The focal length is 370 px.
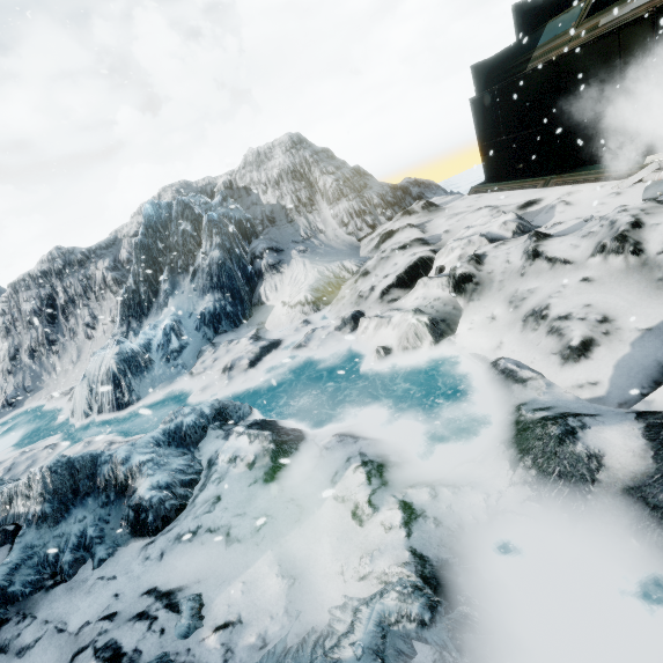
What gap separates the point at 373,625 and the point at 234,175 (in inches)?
764

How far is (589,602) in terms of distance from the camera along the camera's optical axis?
9.80ft

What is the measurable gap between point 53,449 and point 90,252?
1205cm

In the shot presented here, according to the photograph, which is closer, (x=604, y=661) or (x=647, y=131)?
(x=604, y=661)

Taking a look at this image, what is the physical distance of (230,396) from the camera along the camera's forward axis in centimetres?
856

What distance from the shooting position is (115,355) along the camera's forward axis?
34.5 feet

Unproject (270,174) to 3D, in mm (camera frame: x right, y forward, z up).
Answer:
(-2773, 16778, 7055)

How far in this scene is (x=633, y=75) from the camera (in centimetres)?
810

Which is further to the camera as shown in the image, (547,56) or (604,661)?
(547,56)

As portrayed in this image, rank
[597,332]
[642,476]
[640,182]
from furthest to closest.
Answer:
[640,182] > [597,332] > [642,476]

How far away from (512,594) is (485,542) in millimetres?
462

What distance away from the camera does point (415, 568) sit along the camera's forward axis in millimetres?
3313

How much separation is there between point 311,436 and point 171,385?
19.9 ft

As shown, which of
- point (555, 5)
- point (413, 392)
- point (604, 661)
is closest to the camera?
point (604, 661)

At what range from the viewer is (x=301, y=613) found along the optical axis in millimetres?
3424

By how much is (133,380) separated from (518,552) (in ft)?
33.1

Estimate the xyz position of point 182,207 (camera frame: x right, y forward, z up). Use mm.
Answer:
(-6430, 15914, 5306)

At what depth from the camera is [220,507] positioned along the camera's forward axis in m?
4.96

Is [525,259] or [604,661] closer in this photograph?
[604,661]

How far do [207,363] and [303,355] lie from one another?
3.21 m

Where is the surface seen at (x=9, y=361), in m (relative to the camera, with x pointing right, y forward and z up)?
(-14.06, 15.80, -1.32)

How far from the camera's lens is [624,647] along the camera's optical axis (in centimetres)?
269

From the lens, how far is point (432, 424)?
5420 mm
